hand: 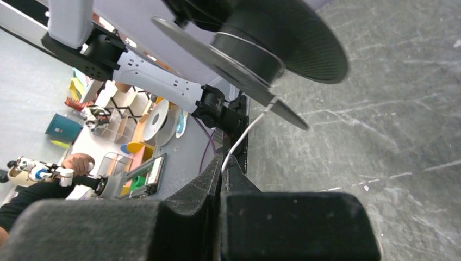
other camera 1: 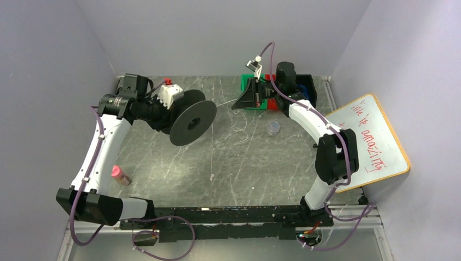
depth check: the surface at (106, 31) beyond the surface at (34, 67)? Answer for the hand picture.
Nope.
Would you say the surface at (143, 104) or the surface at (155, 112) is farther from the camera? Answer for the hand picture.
surface at (143, 104)
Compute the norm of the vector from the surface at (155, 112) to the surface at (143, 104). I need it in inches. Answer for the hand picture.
84.8
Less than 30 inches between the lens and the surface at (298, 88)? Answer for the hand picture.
Yep.
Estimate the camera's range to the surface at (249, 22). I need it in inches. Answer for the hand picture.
8.9
